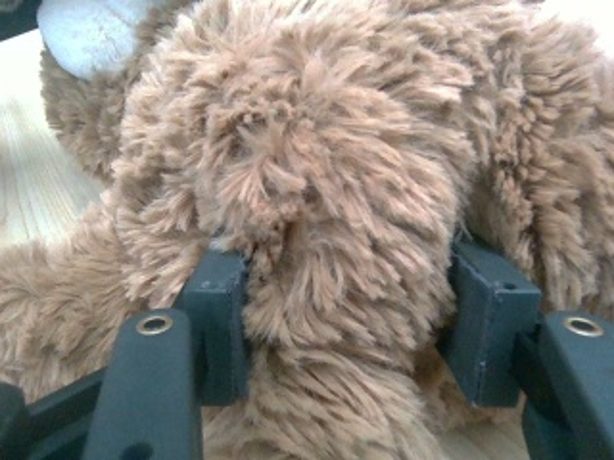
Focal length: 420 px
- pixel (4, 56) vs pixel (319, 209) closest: Pixel (319, 209).
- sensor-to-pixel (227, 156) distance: 0.081 m.
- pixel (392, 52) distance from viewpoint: 0.078 m.
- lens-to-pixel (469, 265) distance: 0.079 m.
